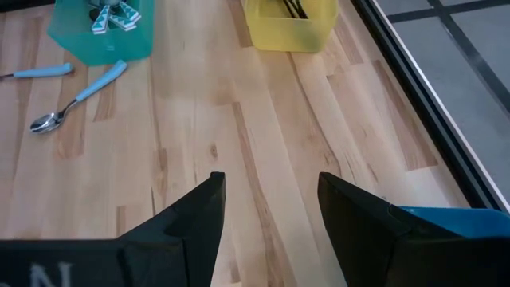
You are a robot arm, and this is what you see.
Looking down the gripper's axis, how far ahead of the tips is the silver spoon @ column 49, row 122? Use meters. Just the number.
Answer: 0.244
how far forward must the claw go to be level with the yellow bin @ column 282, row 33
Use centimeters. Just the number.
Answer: 30.4
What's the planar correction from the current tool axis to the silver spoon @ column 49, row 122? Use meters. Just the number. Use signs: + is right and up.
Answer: (-0.293, -0.044)
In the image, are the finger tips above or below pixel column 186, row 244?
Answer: above
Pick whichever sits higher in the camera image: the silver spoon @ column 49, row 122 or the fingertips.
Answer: the silver spoon @ column 49, row 122
